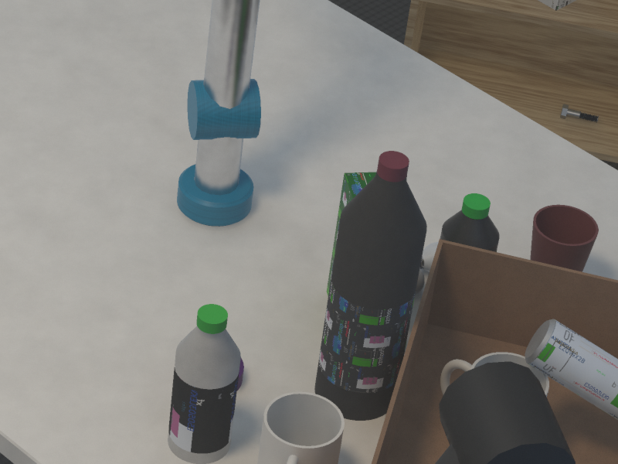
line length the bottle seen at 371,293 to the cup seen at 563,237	0.38 meters.
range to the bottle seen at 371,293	2.10 meters.
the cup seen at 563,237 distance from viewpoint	2.40 meters.
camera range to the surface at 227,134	2.37 meters.
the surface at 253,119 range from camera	2.36 meters.
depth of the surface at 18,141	2.52 meters.
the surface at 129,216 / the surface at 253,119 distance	0.20 meters.
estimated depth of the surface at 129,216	2.43 meters.
